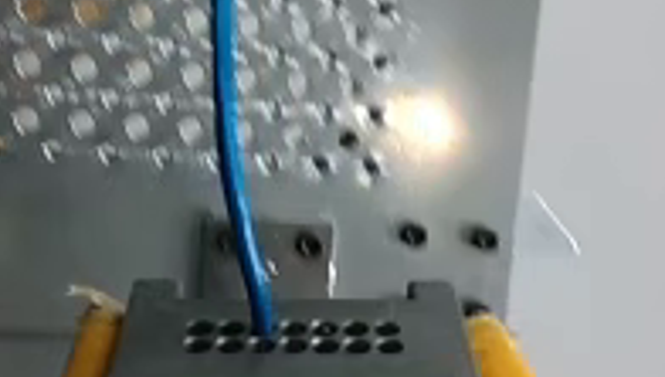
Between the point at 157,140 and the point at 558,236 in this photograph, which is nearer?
the point at 157,140

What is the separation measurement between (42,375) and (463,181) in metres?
0.178

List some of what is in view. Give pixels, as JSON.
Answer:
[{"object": "black connector", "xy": [290, 344]}]

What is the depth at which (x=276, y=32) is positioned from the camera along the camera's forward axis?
38.0 cm

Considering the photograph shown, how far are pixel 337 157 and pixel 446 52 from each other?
5.8cm

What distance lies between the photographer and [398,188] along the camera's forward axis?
0.399m

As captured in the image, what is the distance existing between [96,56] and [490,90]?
0.495ft

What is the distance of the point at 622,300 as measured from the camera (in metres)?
0.446

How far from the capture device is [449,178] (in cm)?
40.2

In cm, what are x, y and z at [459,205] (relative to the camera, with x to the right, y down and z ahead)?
(5.0, 0.7, 40.4)

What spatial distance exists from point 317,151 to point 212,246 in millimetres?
54

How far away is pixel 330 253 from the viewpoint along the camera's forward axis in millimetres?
390

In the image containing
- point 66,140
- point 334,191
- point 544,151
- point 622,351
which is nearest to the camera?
point 66,140

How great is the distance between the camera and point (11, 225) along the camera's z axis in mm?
370

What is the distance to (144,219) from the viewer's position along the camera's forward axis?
0.380 m

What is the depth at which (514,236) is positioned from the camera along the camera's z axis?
1.404 ft

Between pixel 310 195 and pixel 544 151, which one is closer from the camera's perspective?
pixel 310 195

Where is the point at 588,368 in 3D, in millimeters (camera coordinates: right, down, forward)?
(111, 78, 450)
